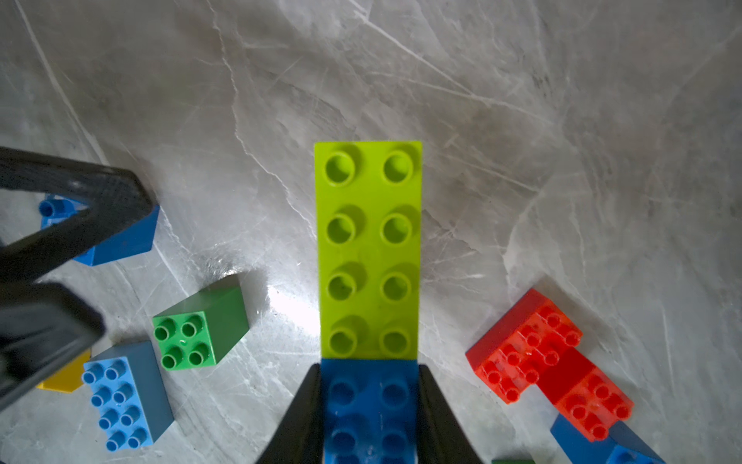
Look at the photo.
Input: If every pixel's x is replaced by image width minus x, does the square blue brick at pixel column 622, row 448 then sit to the left or right of the lime-green brick at pixel column 367, row 174?
Output: left
Input: Does the square blue brick at pixel column 622, row 448 lie within pixel columns 0 to width / 2?
Output: no
Input: In the OpenGL convention, where the camera looks down the negative z axis, which object has a z value nearer to zero, the lime-green brick at pixel column 367, row 174 or the square blue brick at pixel column 622, row 448?
Output: the lime-green brick
